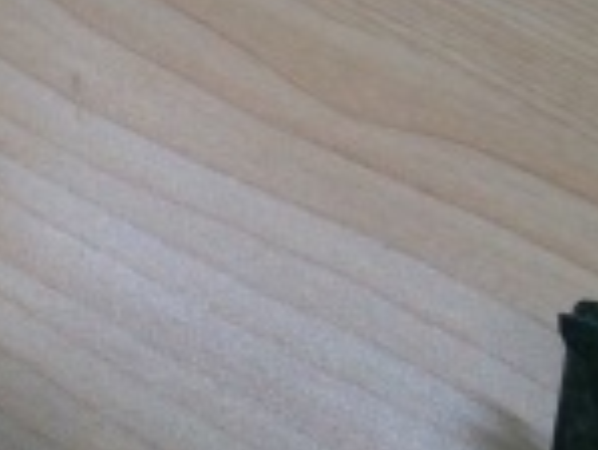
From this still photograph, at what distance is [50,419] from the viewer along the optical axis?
103 mm

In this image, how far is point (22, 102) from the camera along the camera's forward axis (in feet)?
0.427

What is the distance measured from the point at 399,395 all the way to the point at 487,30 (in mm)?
68

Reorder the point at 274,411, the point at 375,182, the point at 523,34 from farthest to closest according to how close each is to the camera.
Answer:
the point at 523,34 → the point at 375,182 → the point at 274,411

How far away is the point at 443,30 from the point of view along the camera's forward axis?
0.150 meters

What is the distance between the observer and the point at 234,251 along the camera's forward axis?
0.395 feet

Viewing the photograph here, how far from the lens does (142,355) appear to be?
4.31 inches

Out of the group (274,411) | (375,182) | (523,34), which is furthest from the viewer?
(523,34)

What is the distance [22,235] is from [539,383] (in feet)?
0.235

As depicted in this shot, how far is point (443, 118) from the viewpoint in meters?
0.139

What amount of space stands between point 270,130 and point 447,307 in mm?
37

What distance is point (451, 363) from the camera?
0.378 ft

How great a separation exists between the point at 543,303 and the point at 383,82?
4.3 cm

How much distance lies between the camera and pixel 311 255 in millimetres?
122

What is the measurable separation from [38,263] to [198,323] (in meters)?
0.024

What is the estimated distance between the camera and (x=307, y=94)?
0.138 m

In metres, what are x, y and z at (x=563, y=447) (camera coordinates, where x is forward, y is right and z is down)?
(0.104, 0.030, 0.026)

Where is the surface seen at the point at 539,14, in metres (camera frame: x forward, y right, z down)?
(0.154, 0.039, -0.034)

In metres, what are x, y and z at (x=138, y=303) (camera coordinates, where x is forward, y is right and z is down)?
(0.114, -0.021, 0.010)

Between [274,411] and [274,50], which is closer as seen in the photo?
[274,411]

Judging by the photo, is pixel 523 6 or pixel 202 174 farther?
pixel 523 6
